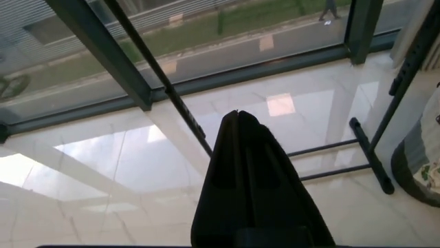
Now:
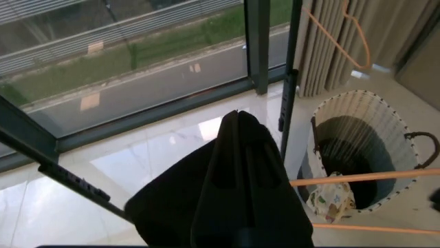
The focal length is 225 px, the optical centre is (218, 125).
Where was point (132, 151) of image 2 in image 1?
[214, 108]
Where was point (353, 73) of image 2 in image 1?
out of view
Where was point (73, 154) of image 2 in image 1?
[164, 104]
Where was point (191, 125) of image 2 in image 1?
[274, 88]
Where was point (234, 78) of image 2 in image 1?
[327, 44]
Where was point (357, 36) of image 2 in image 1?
out of view
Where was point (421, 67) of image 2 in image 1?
out of view
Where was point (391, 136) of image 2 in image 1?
out of view
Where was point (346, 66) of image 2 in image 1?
out of view
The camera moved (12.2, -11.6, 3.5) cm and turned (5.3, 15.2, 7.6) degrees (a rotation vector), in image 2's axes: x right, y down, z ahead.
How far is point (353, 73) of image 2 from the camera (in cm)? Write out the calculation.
Same point in image 1: out of view, so can't triangulate
Depth by eye ≈ 149.6 cm
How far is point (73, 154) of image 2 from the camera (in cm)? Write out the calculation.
Same point in image 1: (164, 104)
Lens distortion: small
Without the rotation = (164, 104) rotated by (-5.3, -15.2, -7.6) degrees = (94, 136)
Parallax in x = 94 - 73 = 21 px
Pixels from centre = 94 - 218 = -124 px
Depth = (focal length × move right - pixels from centre × move ahead) / parallax = (225 × 12.2 - (-124) × 3.5) / 21 = (2745 - (-434)) / 21 = 3179 / 21 = 151.4 cm
